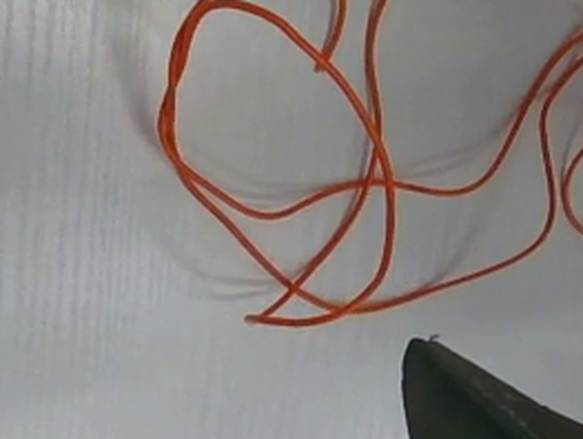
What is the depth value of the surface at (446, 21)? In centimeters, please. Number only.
24.8
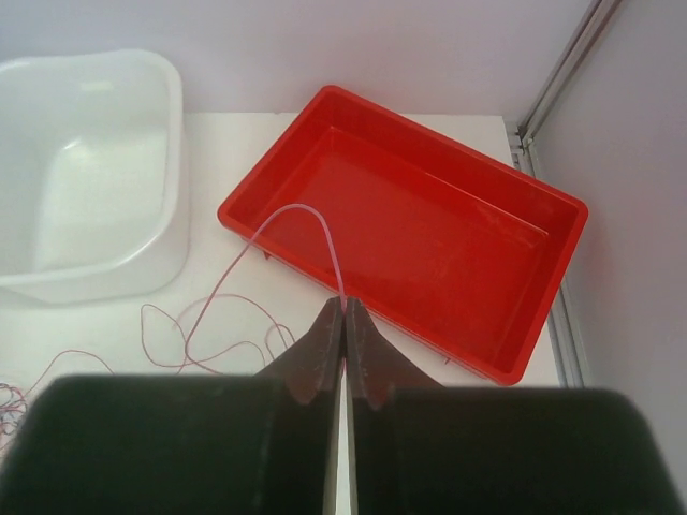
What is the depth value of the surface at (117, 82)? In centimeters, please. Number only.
64.0
